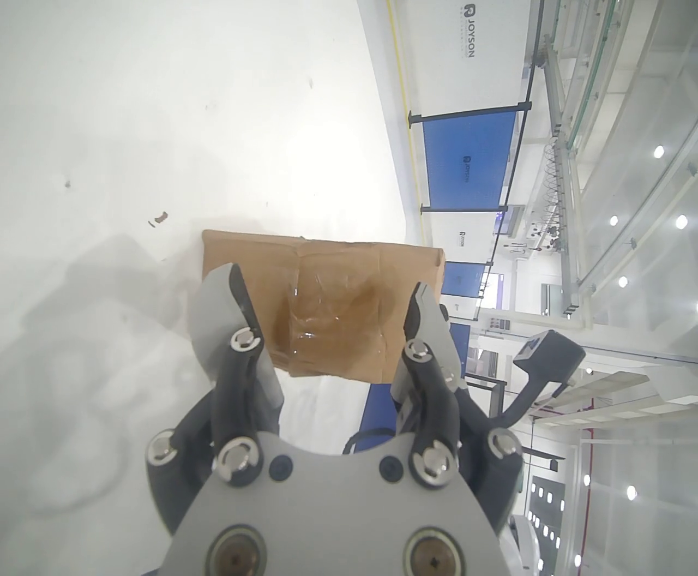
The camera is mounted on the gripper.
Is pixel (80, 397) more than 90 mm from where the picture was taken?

Yes.

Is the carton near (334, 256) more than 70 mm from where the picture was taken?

Yes.

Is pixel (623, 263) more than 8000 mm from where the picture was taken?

No.

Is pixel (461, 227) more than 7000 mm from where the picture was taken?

No.

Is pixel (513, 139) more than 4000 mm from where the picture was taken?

No.

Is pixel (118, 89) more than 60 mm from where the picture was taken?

Yes.

